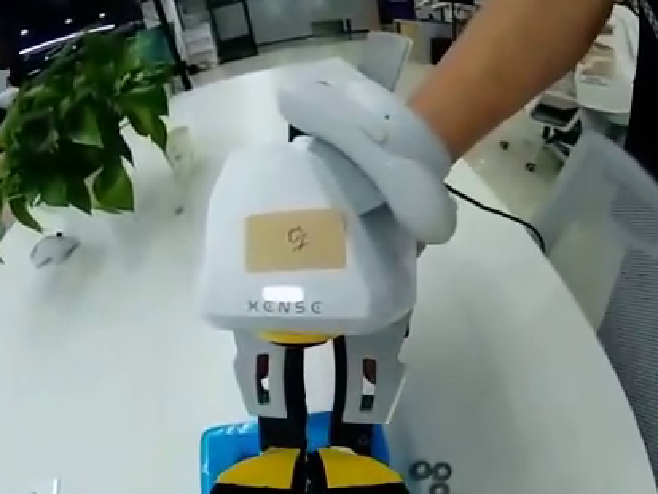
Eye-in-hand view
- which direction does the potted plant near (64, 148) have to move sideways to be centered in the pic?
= right
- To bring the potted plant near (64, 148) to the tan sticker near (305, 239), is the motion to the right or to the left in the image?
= right
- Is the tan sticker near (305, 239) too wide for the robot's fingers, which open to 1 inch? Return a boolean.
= false
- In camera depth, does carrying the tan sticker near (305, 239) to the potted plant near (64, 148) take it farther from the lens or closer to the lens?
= farther
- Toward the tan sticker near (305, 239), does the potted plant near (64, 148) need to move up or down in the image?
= down
